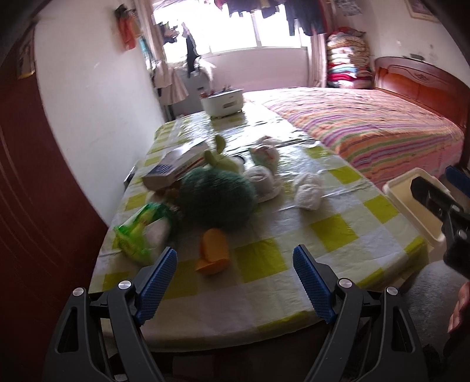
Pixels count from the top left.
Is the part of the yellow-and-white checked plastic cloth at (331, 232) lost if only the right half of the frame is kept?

no

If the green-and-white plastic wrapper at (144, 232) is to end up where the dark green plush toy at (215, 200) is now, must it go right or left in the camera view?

right

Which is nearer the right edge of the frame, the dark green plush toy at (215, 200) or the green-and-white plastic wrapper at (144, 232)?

the dark green plush toy

